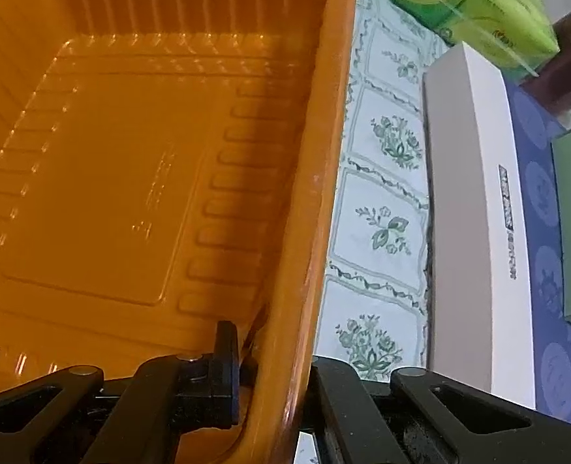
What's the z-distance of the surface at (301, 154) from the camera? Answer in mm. 129mm.
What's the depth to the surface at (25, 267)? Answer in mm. Somewhere near 179mm.
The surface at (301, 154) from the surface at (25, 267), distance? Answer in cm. Straight line: 12.6cm.
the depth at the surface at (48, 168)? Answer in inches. Looks like 8.0in.
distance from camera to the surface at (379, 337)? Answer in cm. About 31.2cm from the camera.
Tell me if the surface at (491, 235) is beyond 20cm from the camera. yes
